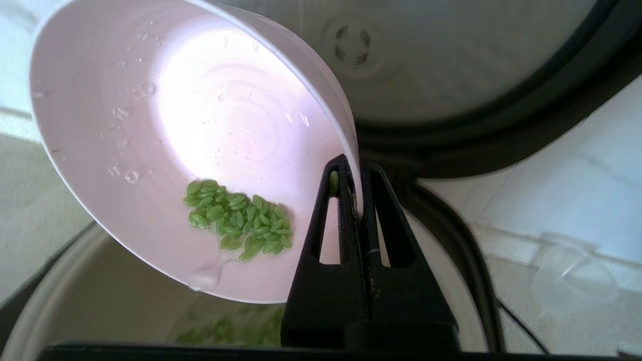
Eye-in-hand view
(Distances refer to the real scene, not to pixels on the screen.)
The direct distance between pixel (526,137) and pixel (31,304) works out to 30.8cm.
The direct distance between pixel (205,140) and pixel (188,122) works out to 1.4cm.
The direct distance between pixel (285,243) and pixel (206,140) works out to 8.1cm.
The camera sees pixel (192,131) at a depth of 19.9cm.
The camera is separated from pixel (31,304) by 17.2cm.
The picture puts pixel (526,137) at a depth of 21.0cm.
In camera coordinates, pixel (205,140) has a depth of 20.1cm.
